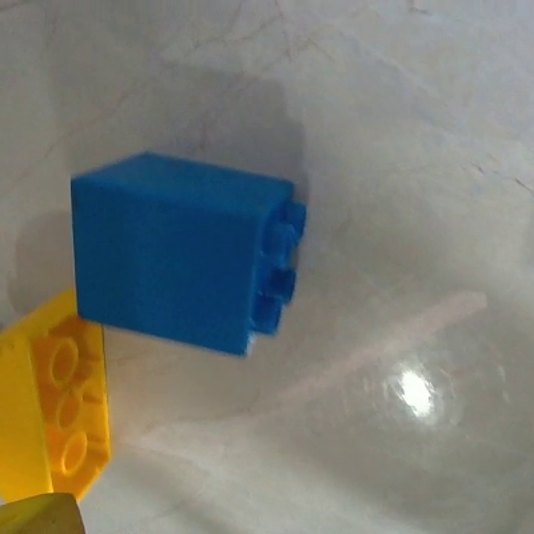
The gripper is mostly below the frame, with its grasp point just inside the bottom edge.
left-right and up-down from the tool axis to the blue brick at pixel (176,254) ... 3 cm left and 4 cm up.
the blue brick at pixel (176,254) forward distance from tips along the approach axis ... 3 cm.
